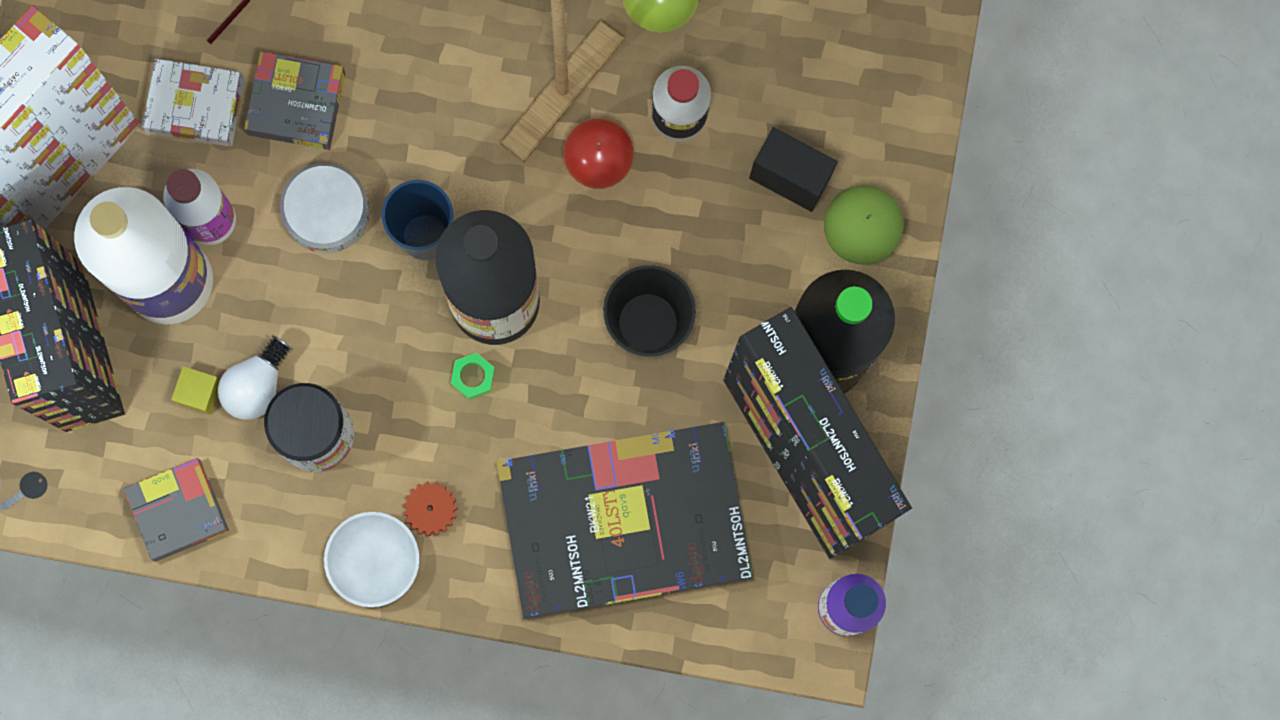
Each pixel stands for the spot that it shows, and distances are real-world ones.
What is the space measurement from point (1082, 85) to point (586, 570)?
1.232 meters

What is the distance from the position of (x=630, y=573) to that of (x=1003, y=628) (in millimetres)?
934

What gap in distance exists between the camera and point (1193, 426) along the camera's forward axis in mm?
3240

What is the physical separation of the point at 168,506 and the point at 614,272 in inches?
19.20

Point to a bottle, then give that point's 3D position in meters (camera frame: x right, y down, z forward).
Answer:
(680, 103), at (0.039, -0.244, 2.390)

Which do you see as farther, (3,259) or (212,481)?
(212,481)

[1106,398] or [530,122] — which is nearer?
[530,122]

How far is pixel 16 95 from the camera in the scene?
2.178m

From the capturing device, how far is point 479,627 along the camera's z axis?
242.3 cm

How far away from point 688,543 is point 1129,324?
1054 millimetres

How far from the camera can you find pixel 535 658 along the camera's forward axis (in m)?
3.185

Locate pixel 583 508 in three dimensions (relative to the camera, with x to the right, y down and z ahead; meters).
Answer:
(-0.054, 0.143, 2.414)

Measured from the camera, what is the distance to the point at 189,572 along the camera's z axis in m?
2.426

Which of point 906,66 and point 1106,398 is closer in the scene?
point 906,66

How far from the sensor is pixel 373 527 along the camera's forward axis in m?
2.427

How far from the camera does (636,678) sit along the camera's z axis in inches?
125.33

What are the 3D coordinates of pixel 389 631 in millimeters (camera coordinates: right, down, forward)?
(-318, 344, 3186)

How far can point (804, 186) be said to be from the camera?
240.9cm
